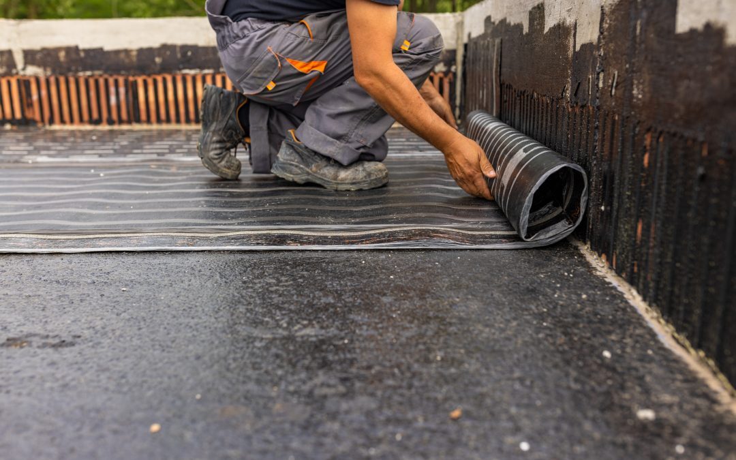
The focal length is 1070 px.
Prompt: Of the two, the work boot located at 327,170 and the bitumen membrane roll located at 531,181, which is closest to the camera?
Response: the bitumen membrane roll

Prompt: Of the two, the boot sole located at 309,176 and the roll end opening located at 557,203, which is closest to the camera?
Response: the roll end opening

